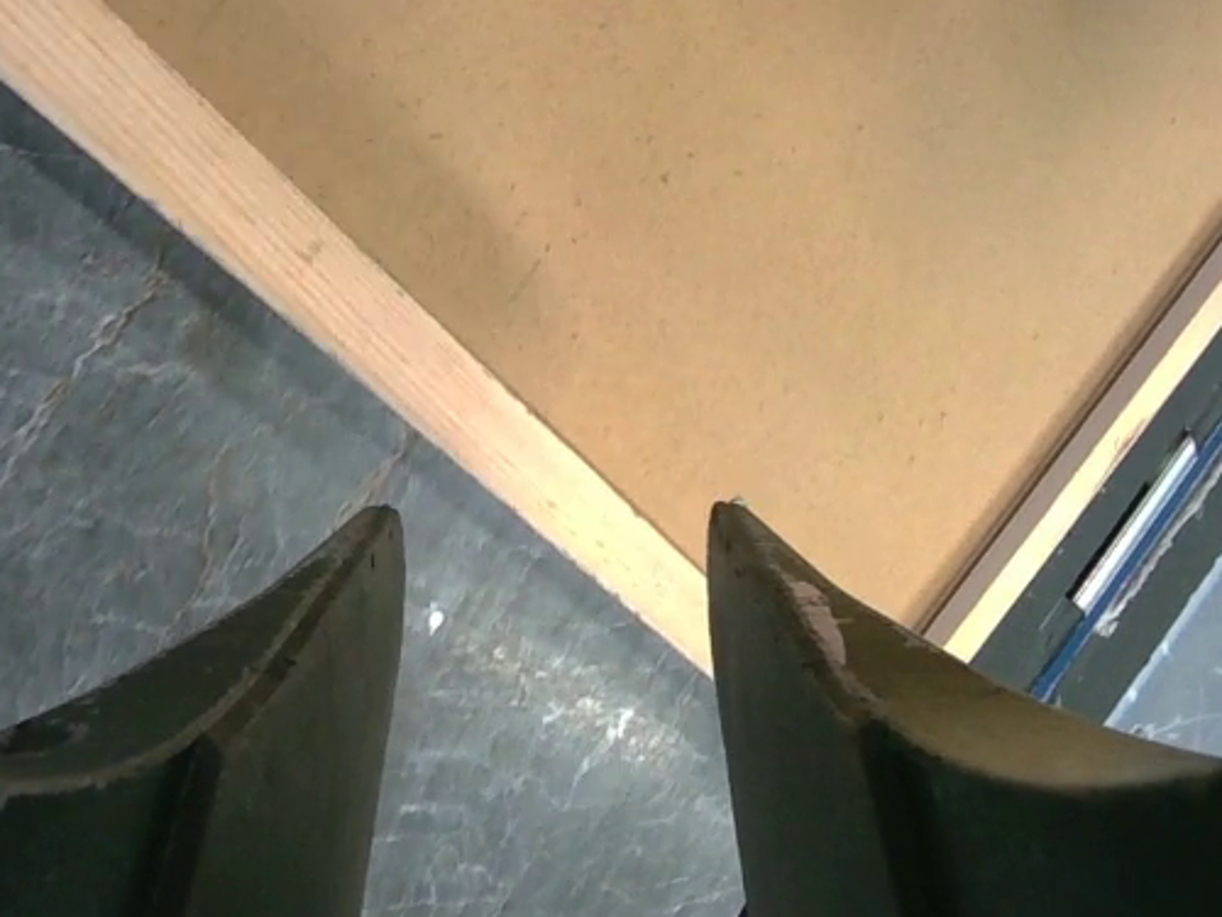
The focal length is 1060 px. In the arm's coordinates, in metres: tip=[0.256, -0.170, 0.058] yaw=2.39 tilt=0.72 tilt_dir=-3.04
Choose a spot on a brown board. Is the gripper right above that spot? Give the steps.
Brown board: pixel (751, 99)
Going straight down, the gripper lands at: (458, 452)
Error right in the picture ≈ 0.068 m
Error up in the picture ≈ 0.052 m
Picture right, in the arm's axes = (cos(yaw), sin(yaw)) = (cos(2.39), sin(2.39)) = (-0.731, 0.683)
Picture up, in the arm's axes = (-sin(yaw), cos(yaw)) = (-0.683, -0.731)
Move = error right × picture right + error up × picture up = 0.068 × (-0.731, 0.683) + 0.052 × (-0.683, -0.731) = (-0.085, 0.008) m
New position = tip + move = (0.256, -0.170) + (-0.085, 0.008) = (0.171, -0.162) m
Distance to move = √((-0.085)² + 0.008²) = 0.085 m
Lined up (within 0.02 m)? 0.085 ≥ 0.02, so no
